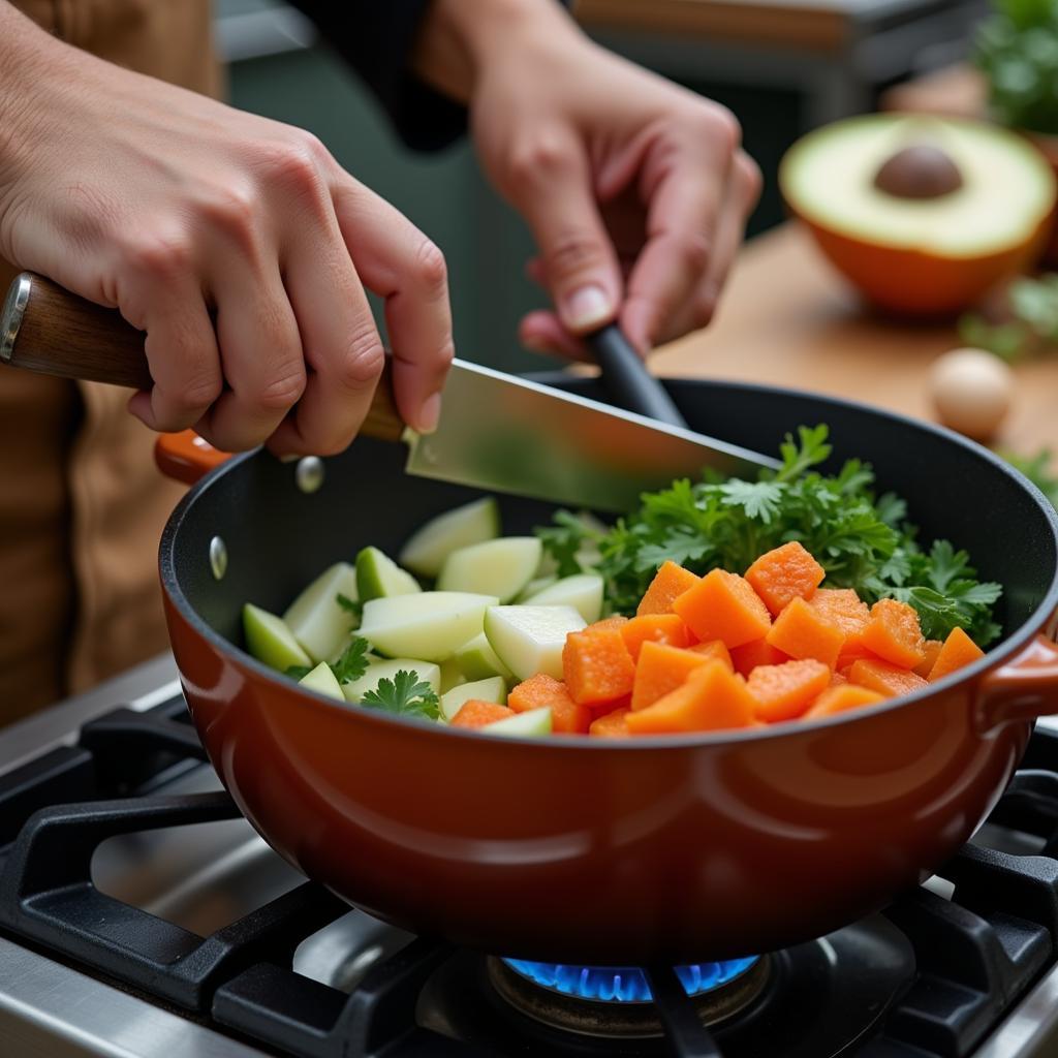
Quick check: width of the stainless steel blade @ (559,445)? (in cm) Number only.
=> 3.8
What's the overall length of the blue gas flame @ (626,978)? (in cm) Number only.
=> 7.3
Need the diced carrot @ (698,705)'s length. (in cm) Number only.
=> 3.4
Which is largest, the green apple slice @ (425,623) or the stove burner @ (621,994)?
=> stove burner
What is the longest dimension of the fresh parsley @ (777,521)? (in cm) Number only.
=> 15.7
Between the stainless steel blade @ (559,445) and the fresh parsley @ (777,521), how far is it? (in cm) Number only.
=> 9.3
